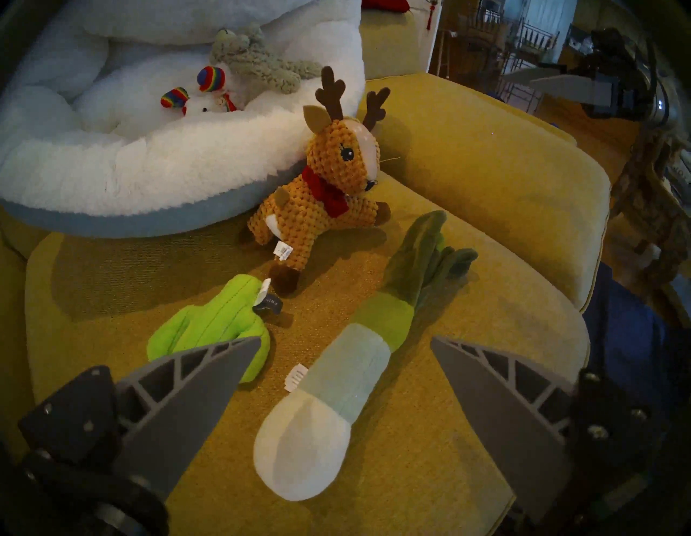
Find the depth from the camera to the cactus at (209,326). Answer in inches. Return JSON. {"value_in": 7.5}
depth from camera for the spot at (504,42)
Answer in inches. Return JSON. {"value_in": 84.1}
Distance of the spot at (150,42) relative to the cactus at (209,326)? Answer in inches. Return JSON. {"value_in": 14.3}
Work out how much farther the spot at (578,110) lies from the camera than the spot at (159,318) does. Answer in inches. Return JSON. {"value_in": 96.8}
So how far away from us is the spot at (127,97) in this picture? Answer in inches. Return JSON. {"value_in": 11.2}
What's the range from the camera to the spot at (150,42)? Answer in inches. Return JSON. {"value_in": 9.7}
